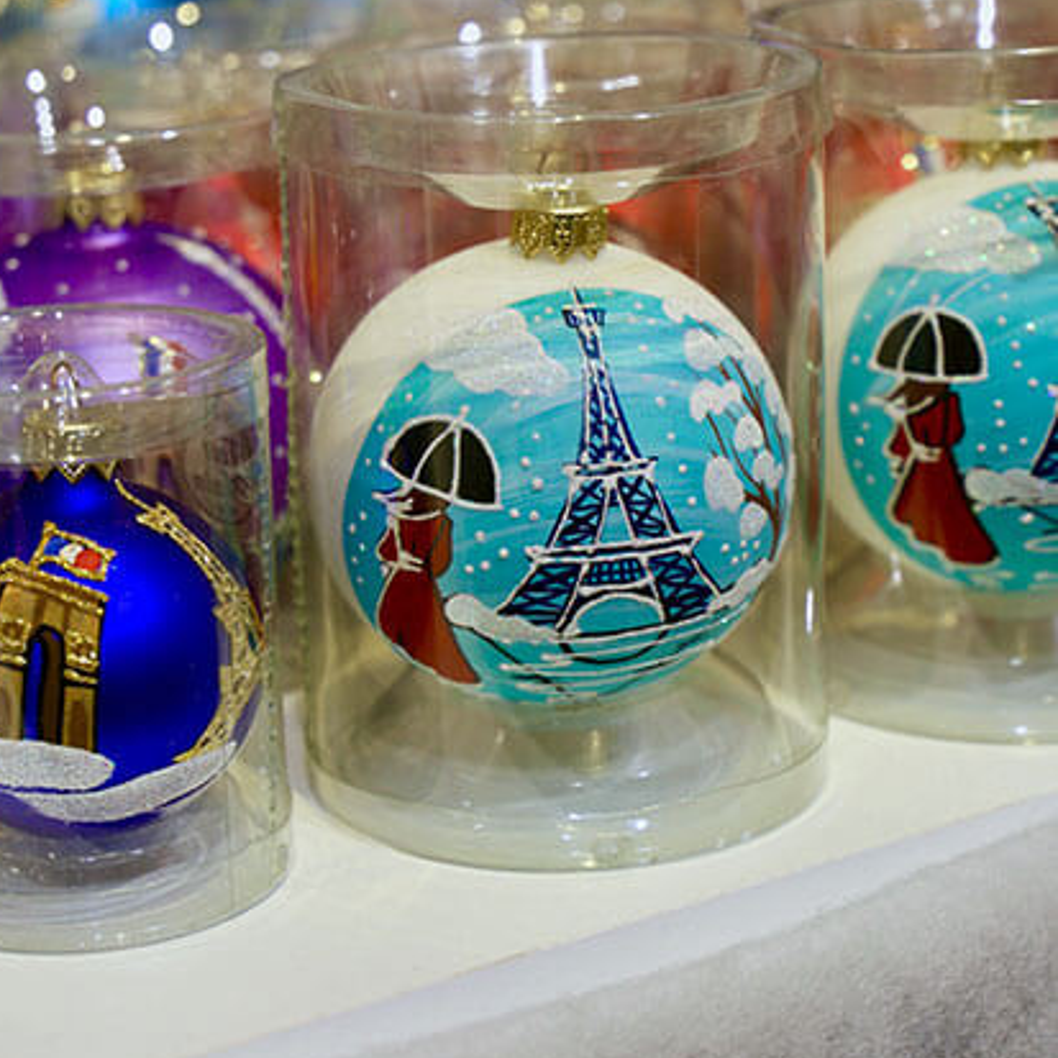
**Can the hand, opened 7 inches, get around the christmas ornament at (552, 467)?
(a) Yes
(b) No**
(a) Yes

**What gripper opening do I need for the clear plastic cylinder case at (554, 441)?
(a) 6 inches
(b) 18 inches
(c) 4 inches
(d) 11 inches**
(c) 4 inches

**How far is the dark blue ornament at (78, 654) from where the picture was taken?
(a) 15 inches
(b) 9 inches
(c) 35 inches
(d) 23 inches**
(d) 23 inches

